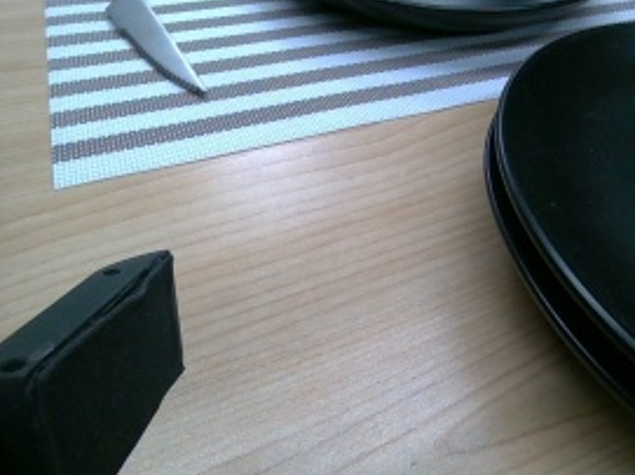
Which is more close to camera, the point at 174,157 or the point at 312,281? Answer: It looks like the point at 312,281 is nearer.
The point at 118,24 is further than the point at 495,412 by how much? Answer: Roughly 13.5 cm farther from the camera.
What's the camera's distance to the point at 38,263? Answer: The point at 38,263 sits about 16.4 cm away.
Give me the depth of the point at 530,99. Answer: Roughly 16.7 cm.
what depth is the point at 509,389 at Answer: Its depth is about 13.3 cm.
